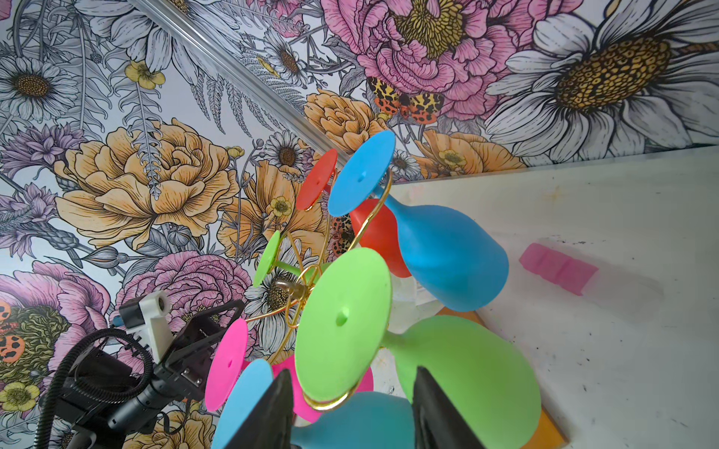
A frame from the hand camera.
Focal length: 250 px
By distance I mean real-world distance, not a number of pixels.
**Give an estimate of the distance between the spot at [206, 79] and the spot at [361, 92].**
42.1 centimetres

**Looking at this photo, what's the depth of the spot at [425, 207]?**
23.5 centimetres

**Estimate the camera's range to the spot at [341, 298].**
15.3 centimetres

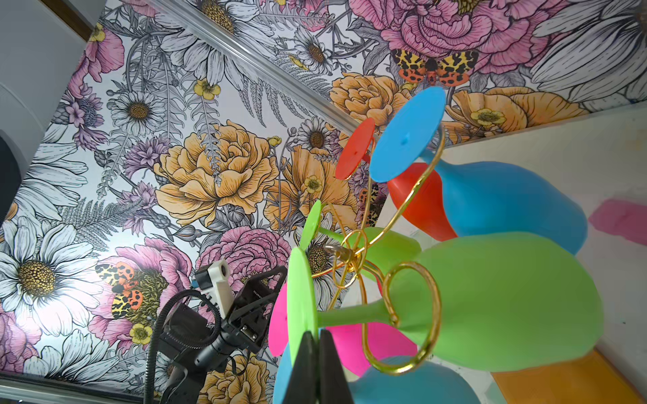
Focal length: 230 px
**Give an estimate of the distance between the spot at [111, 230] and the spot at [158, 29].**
54.0 centimetres

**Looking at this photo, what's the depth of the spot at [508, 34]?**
34.1 centimetres

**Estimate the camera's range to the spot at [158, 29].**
62.9 centimetres

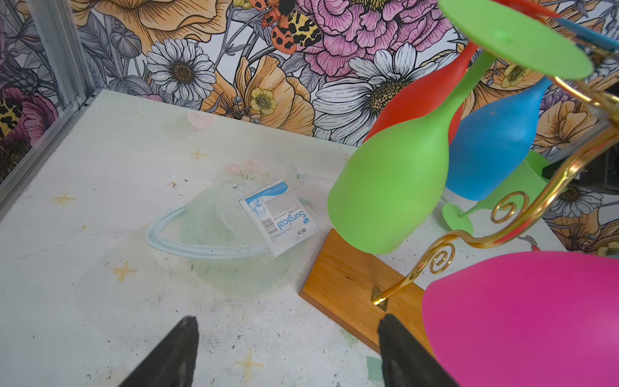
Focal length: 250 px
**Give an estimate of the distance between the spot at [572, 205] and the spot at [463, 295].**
85.1 centimetres

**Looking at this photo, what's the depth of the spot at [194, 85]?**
50.6 centimetres

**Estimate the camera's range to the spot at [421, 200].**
19.0 centimetres

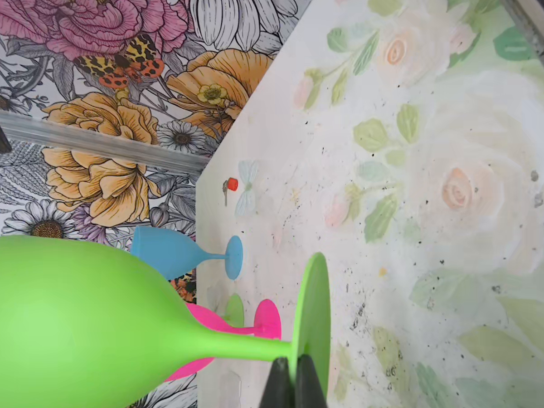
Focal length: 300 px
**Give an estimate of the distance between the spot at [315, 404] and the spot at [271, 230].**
39.4 centimetres

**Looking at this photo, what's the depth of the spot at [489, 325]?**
19.7 centimetres

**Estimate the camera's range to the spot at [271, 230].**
46.7 centimetres

